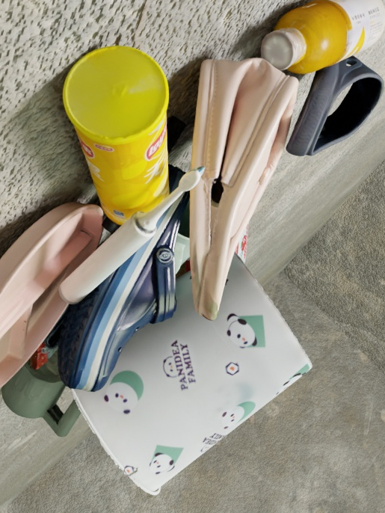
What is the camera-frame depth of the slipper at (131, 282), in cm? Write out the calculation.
Opposite edges: (188, 194), (65, 385)
Physical size parallel to the image plane ≈ 23.9 cm
Apparent size = sqrt((188 - 65)^2 + (385 - 194)^2) = 227 px
Focal length ≈ 690 px
Distance = focal length * physical size / apparent size = 690 * 23.9 / 227 = 72.6 cm
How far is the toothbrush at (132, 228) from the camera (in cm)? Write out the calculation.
Opposite edges: (61, 297), (204, 169)
Physical size parallel to the image plane ≈ 17.1 cm
Apparent size = sqrt((204 - 61)^2 + (297 - 169)^2) = 192 px
Distance = focal length * physical size / apparent size = 690 * 17.1 / 192 = 61.5 cm
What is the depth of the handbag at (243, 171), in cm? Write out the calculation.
Opposite edges: (245, 58), (214, 319)
Physical size parallel to the image plane ≈ 25.5 cm
Apparent size = sqrt((245 - 214)^2 + (319 - 58)^2) = 263 px
Distance = focal length * physical size / apparent size = 690 * 25.5 / 263 = 66.9 cm
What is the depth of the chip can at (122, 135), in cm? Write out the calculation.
Opposite edges: (96, 49), (155, 206)
Physical size parallel to the image plane ≈ 13.7 cm
Apparent size = sqrt((155 - 96)^2 + (206 - 49)^2) = 168 px
Distance = focal length * physical size / apparent size = 690 * 13.7 / 168 = 56.3 cm
